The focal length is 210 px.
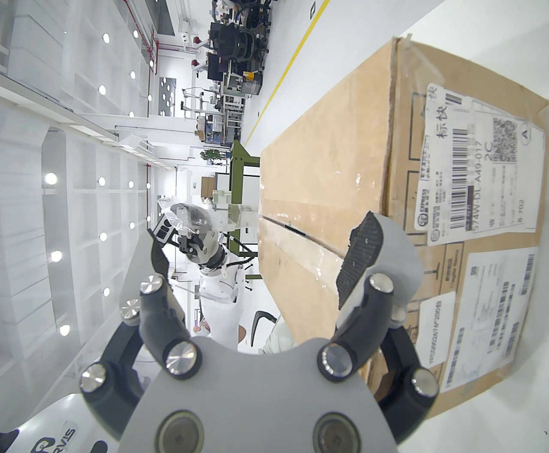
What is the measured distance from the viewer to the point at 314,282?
0.181m

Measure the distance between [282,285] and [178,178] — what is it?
6953mm

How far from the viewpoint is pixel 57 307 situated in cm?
388.6

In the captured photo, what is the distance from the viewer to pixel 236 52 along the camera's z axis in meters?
3.073

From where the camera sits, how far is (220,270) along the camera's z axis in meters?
0.435

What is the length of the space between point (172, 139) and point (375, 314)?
6.321m

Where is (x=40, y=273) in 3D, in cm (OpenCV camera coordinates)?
(-426.3, 104.2, 360.3)

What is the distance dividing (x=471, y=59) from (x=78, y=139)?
238.91 inches

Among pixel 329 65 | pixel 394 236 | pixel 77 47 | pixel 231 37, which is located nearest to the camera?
pixel 394 236

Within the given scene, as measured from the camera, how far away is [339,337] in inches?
2.43

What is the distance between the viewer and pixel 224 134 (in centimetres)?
533.3

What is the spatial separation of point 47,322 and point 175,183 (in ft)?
14.887

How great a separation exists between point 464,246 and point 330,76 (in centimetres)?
184.5

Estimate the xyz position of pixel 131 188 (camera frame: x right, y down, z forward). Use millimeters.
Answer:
(-4106, -933, 6174)

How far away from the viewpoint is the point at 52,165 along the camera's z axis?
12.333ft

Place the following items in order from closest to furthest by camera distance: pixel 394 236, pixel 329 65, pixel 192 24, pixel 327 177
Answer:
pixel 394 236
pixel 327 177
pixel 329 65
pixel 192 24

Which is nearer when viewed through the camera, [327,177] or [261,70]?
[327,177]

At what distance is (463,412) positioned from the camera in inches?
6.97

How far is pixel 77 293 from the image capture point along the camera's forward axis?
4.172m

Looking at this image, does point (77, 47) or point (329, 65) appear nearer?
point (329, 65)

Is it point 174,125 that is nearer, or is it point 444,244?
point 444,244

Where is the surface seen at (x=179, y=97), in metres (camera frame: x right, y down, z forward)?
(-2.495, -3.531, 5.786)

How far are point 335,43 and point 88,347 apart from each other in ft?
22.357
